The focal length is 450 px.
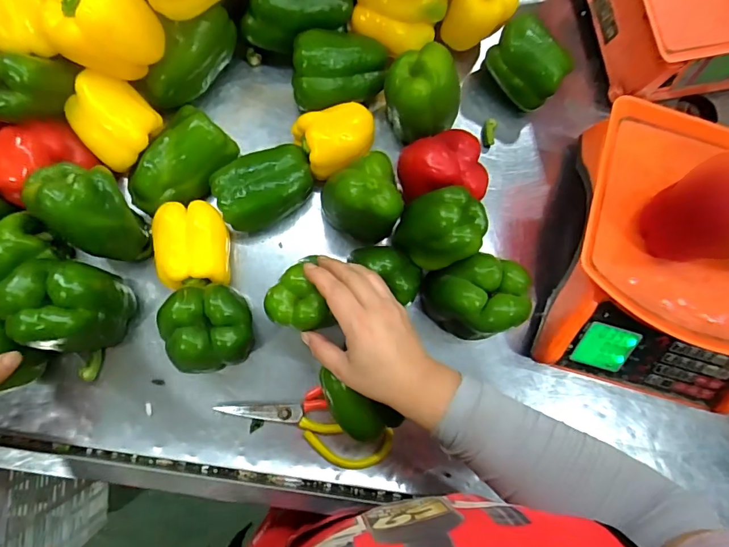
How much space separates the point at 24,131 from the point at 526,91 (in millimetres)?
526

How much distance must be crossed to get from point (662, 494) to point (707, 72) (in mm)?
498

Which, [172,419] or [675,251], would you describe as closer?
[675,251]

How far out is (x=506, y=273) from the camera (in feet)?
1.458

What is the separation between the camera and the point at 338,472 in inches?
19.35

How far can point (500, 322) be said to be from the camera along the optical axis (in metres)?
0.435

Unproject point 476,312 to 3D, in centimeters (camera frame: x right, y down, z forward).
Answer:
(10.7, 3.7, 42.9)

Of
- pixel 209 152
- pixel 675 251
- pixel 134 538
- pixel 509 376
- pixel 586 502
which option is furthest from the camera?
pixel 134 538

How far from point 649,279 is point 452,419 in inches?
9.55

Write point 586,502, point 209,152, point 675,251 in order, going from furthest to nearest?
point 209,152 > point 675,251 > point 586,502

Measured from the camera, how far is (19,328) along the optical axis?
1.249ft

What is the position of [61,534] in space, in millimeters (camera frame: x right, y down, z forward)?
(-649, 558, 961)

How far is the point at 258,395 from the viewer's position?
49.6 cm

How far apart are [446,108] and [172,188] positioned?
0.306 meters

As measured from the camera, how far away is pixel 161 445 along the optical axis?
1.564 feet

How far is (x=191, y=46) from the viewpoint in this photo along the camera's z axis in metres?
0.462

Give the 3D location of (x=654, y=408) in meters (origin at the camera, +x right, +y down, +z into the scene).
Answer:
(0.352, 0.164, 0.545)

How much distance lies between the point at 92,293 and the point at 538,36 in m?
0.520

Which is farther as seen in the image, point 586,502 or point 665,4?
point 665,4

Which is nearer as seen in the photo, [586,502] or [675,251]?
[586,502]

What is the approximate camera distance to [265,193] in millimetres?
464

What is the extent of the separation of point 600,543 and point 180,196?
1.523 feet

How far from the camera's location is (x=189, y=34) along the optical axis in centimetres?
45.7
